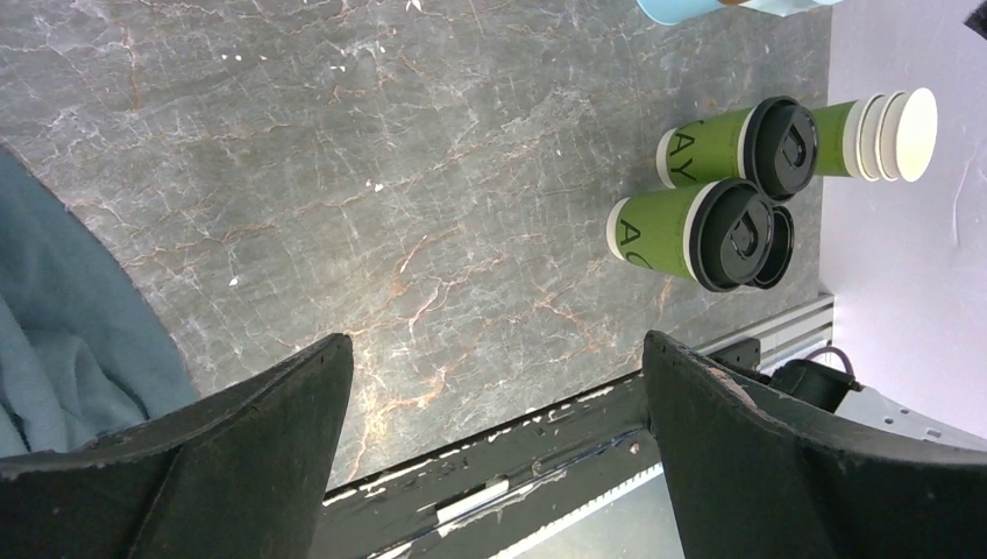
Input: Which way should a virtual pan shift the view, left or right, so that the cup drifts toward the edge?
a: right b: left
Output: b
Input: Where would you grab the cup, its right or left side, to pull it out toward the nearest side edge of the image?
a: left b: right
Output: b
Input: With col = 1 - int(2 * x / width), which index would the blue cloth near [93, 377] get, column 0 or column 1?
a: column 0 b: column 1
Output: b
